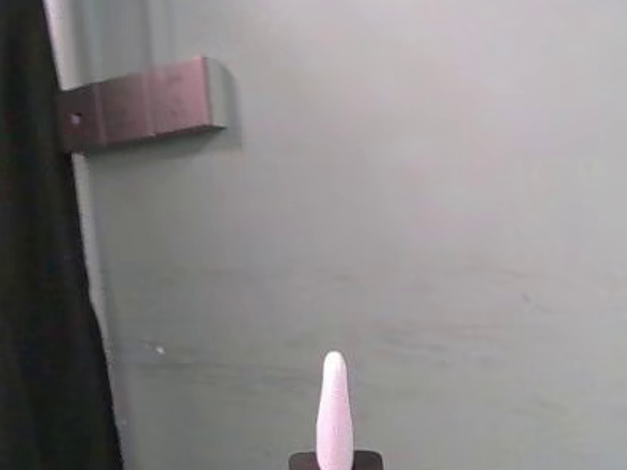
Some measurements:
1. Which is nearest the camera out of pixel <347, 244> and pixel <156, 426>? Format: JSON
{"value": "pixel <347, 244>"}
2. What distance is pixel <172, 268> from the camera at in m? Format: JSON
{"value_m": 0.88}
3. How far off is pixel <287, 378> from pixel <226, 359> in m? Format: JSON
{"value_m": 0.09}
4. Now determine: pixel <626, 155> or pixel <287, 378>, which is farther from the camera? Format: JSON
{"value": "pixel <287, 378>"}
